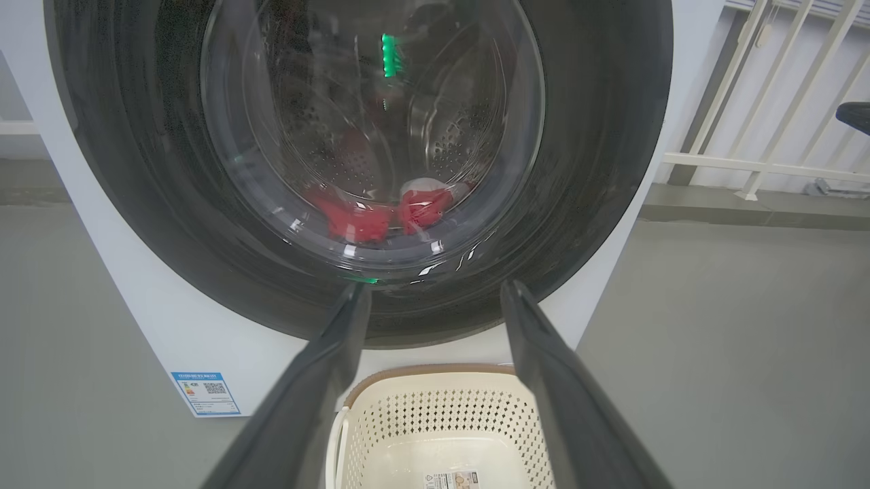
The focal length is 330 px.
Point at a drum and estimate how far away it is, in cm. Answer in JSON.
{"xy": [363, 154], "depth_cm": 39.6}
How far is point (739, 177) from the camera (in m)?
1.566
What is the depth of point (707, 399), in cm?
66.9
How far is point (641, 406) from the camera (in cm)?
64.5
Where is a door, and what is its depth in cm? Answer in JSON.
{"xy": [584, 170], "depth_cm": 31.5}
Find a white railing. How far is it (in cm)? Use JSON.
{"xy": [767, 168], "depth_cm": 145.5}
